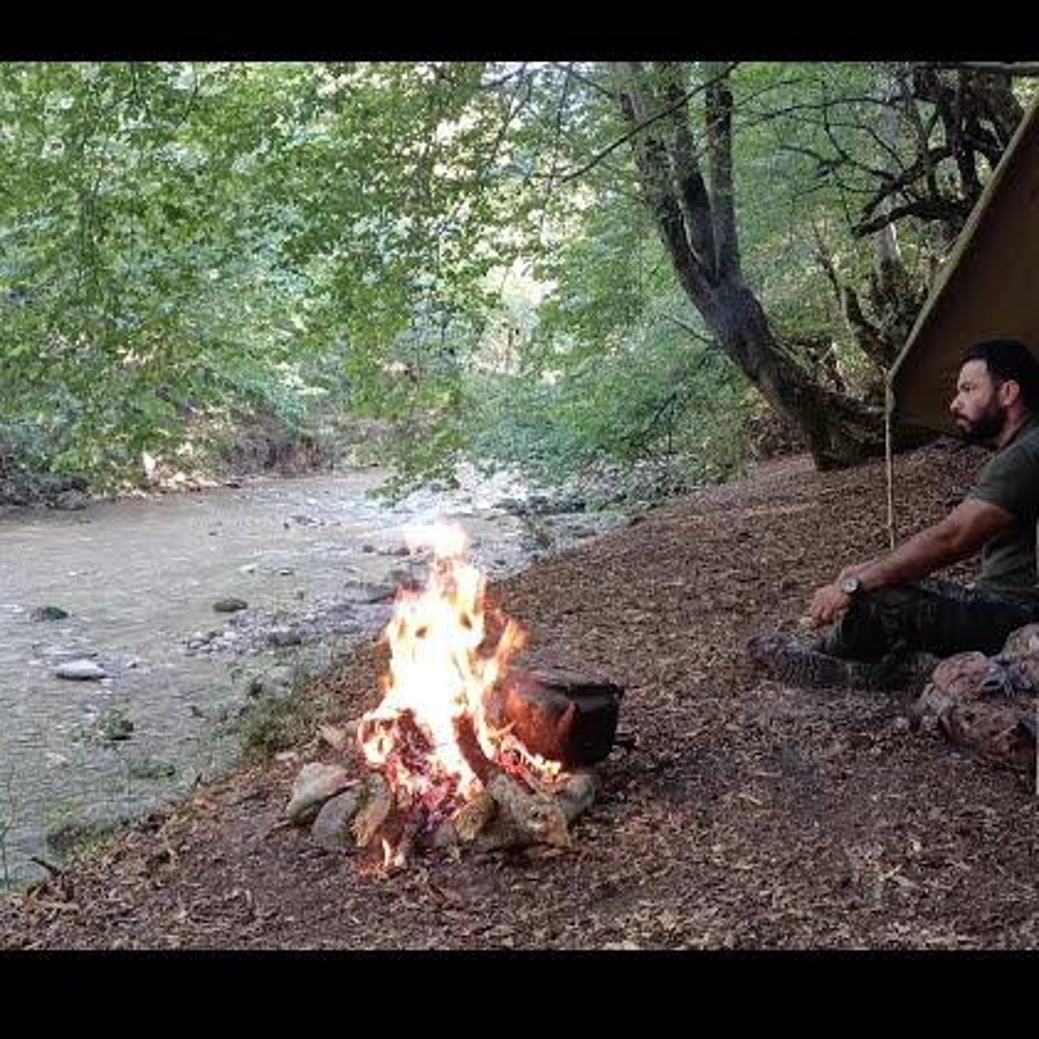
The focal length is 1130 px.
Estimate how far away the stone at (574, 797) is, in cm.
377.7
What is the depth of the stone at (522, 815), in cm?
352.3
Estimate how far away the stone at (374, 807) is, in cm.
369.1
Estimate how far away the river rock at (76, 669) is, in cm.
786.3
